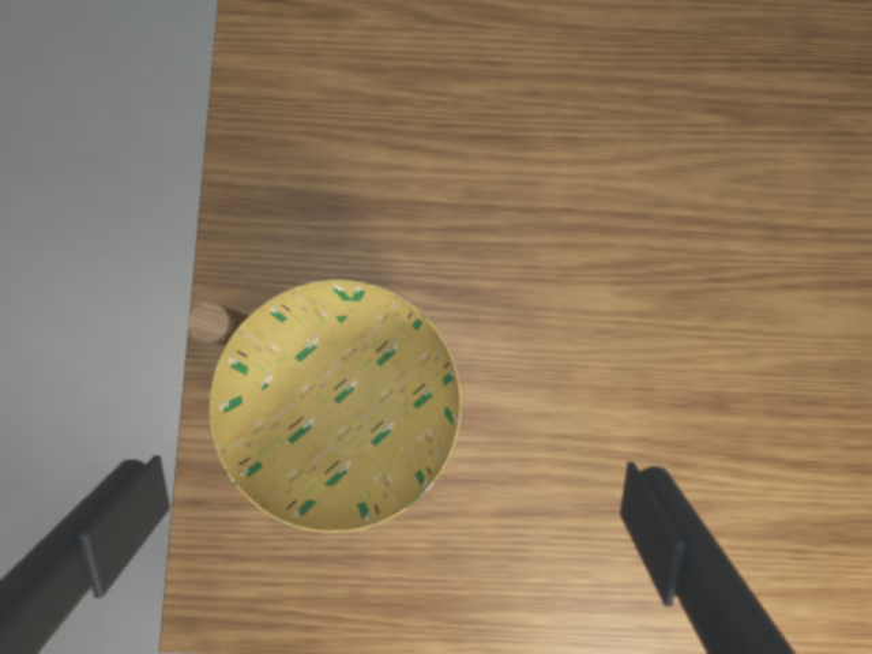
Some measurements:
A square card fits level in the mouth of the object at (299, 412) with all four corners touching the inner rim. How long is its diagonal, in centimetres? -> 19.5 cm
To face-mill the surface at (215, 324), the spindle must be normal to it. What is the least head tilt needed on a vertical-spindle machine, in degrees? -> 0°
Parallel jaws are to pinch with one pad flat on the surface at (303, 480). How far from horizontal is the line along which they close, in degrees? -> 39°
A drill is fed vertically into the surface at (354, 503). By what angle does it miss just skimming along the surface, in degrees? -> 29°
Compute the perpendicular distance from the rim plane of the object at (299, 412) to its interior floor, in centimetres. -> 8.0 cm
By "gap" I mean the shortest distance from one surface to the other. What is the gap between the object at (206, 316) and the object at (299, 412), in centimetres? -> 0.5 cm
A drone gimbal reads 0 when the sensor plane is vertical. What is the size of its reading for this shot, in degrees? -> 84°
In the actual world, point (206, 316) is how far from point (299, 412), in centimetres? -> 12.8 cm
